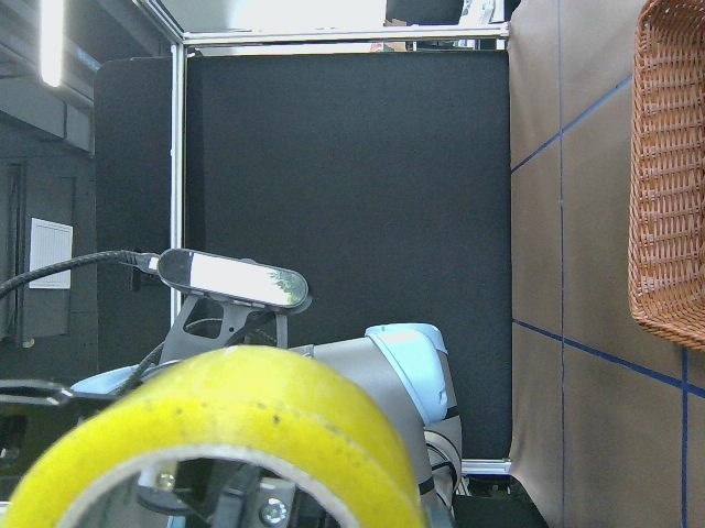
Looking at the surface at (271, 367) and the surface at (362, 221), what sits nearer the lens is the surface at (271, 367).
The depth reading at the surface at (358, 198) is 147 cm.
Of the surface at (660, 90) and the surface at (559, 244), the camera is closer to the surface at (660, 90).
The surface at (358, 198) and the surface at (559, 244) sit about 63 cm from each other.
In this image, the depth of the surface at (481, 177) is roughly 144 cm.
